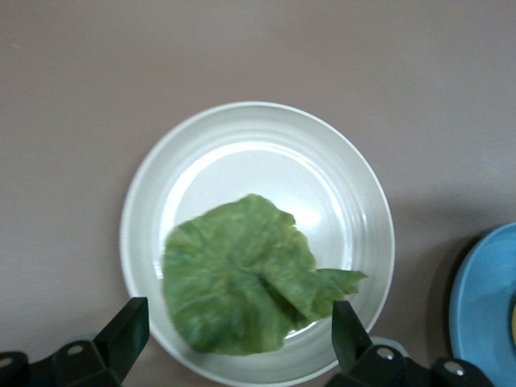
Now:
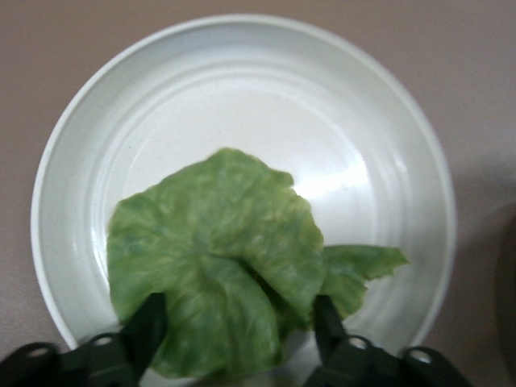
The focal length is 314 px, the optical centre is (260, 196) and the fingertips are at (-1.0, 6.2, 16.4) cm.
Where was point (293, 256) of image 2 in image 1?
[296, 273]
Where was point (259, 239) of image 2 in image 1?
[273, 260]
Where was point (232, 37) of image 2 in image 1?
[258, 111]
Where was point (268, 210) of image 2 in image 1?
[278, 240]
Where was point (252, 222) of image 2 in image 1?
[268, 249]
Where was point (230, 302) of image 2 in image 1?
[249, 304]
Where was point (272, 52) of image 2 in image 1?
[284, 124]
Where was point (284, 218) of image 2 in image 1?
[289, 246]
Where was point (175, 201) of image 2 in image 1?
[214, 230]
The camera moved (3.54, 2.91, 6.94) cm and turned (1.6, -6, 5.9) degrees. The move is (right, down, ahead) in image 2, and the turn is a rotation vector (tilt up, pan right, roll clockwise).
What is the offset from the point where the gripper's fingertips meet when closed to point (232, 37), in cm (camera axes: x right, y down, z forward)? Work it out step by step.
Same point in image 1: (258, 111)
Lens distortion: small
With the camera's turn undone = (258, 111) rotated by (-1.6, 6, -5.9) degrees = (283, 119)
Parallax in y = 119 - 37 = 82 px
Pixels from centre = 119 - 196 = -77 px
Depth = (focal length * move down - pixels from centre * move ahead) / parallax = (314 * 2.91 - (-77) * 6.94) / 82 = (913.74 - (-534.38)) / 82 = 1448.12 / 82 = 17.7 cm
Right of the camera = (x - centre x) * depth / focal length = (232 - 260) * 17.7 / 314 = -1.6 cm
Down from the camera = (y - centre y) * depth / focal length = (37 - 196) * 17.7 / 314 = -9.0 cm
From the fingertips = (right, down, depth) - fingertips = (-1.6, -9.0, 17.7) - (-1.0, 6.2, 16.4) = (-0.6, -15.2, 1.3) cm
Would the fingertips close on that exact spot? no
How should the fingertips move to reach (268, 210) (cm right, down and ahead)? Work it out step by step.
Same point in image 1: (278, 240)
Lens distortion: small
With the camera's turn undone = (278, 240) rotated by (-1.6, 6, -5.9) degrees = (316, 246)
Parallax in x = 316 - 268 = 48 px
Pixels from centre = 316 - 260 = 56 px
Depth = (focal length * move right - pixels from centre * move ahead) / parallax = (314 * 3.54 - 56 * 6.94) / 48 = (1111.56 - 388.64) / 48 = 722.92 / 48 = 15.1 cm
Right of the camera = (x - centre x) * depth / focal length = (268 - 260) * 15.1 / 314 = 0.4 cm
Down from the camera = (y - centre y) * depth / focal length = (210 - 196) * 15.1 / 314 = 0.7 cm
From the fingertips = (right, down, depth) - fingertips = (0.4, 0.7, 15.1) - (-1.0, 6.2, 16.4) = (1.4, -5.5, -1.3) cm
Would the fingertips close on that exact spot? no
